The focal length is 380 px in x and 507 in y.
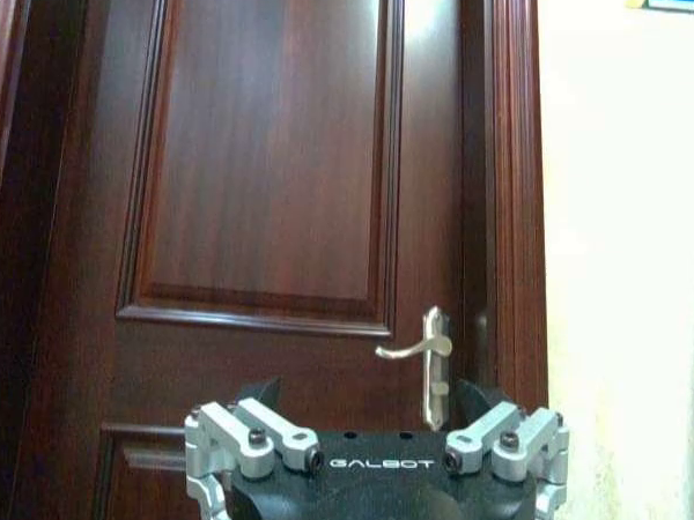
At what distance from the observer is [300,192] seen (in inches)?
25.15

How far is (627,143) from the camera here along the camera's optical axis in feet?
1.865

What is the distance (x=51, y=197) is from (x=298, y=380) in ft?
1.486

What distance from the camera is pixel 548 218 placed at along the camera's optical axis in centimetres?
54.6

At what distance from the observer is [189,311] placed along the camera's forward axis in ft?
1.974

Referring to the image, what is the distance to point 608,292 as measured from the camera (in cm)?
53.3

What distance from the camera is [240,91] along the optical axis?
660mm

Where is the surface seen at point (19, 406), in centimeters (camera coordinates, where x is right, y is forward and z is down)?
(-48.2, 55.7, 16.2)

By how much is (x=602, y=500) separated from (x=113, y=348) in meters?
0.722

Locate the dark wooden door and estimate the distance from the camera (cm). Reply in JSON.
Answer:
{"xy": [278, 215], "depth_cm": 63.1}

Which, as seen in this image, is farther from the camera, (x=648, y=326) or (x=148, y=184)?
(x=148, y=184)

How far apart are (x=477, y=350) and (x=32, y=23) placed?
0.757m

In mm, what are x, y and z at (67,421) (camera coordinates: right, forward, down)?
(-422, 570, 183)

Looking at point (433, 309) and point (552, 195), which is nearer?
point (552, 195)

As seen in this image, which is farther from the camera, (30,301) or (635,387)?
(30,301)

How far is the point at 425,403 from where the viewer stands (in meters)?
0.591

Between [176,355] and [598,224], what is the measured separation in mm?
657

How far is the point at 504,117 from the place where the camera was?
21.91 inches
